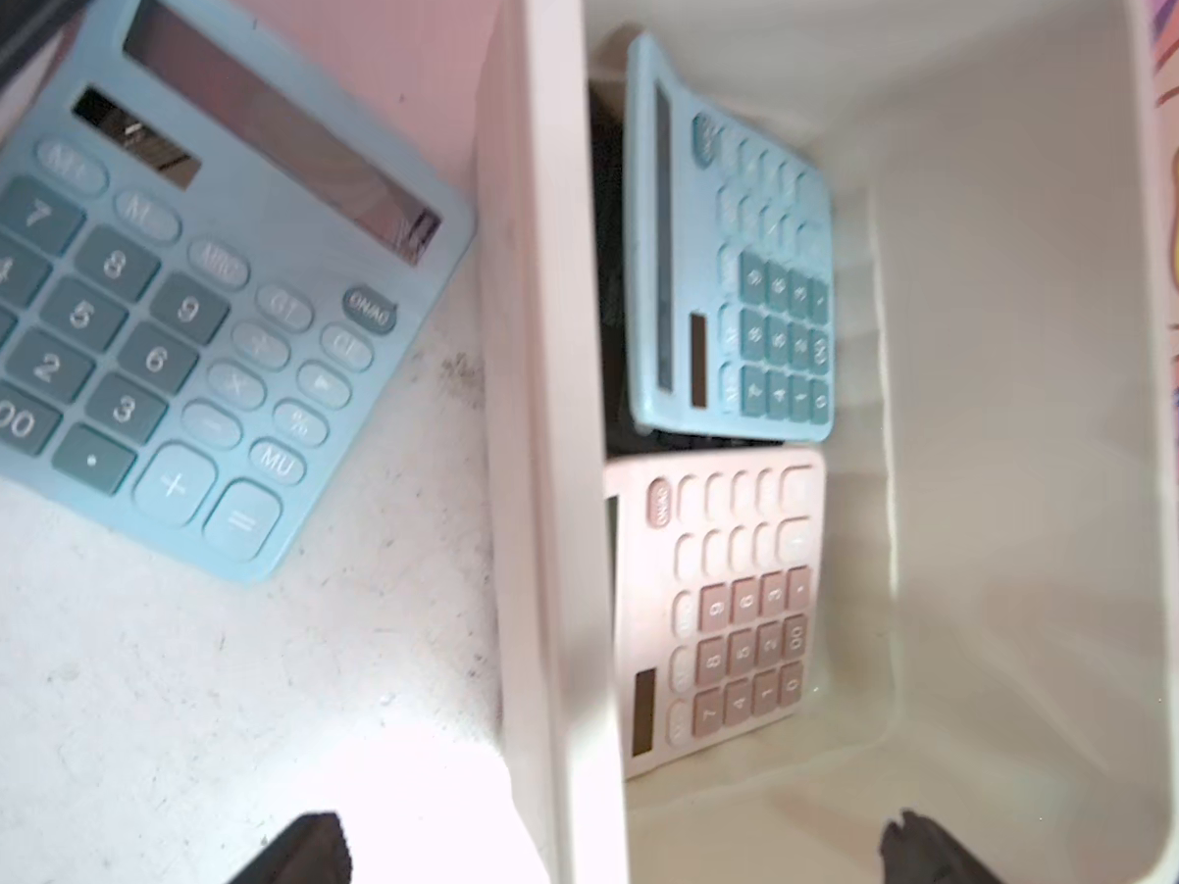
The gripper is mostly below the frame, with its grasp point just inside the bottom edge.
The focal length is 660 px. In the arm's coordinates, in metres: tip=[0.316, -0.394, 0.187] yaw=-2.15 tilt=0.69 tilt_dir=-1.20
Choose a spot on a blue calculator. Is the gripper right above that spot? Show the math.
Blue calculator: pixel (170, 294)
Where the gripper would land: (411, 658)
Offset right in the picture: about -0.077 m
Offset up in the picture: about 0.112 m
Picture right, in the arm's axes = (cos(yaw), sin(yaw)) = (cos(-2.15), sin(-2.15)) = (-0.547, -0.837)
Picture up, in the arm's axes = (-sin(yaw), cos(yaw)) = (0.837, -0.547)
Move = offset right * picture right + offset up * picture up = -0.077 * (-0.547, -0.837) + 0.112 * (0.837, -0.547) = (0.136, 0.003) m
Target = tip + move = (0.316, -0.394) + (0.136, 0.003) = (0.452, -0.391) m
Length of the move = sqrt(0.136^2 + 0.003^2) = 0.136 m
Lined up (within 0.02 m)? 0.136 >= 0.02, so no
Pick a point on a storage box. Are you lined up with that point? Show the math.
Storage box: pixel (929, 41)
Where the gripper would land: (411, 658)
Offset right in the picture: about 0.173 m
Offset up in the picture: about 0.218 m
Picture right, in the arm's axes = (cos(yaw), sin(yaw)) = (cos(-2.15), sin(-2.15)) = (-0.547, -0.837)
Picture up, in the arm's axes = (-sin(yaw), cos(yaw)) = (0.837, -0.547)
Move = offset right * picture right + offset up * picture up = 0.173 * (-0.547, -0.837) + 0.218 * (0.837, -0.547) = (0.088, -0.264) m
Target = tip + move = (0.316, -0.394) + (0.088, -0.264) = (0.404, -0.658) m
Length of the move = sqrt(0.088^2 + (-0.264)^2) = 0.278 m
Lined up (within 0.02 m)? 0.278 >= 0.02, so no
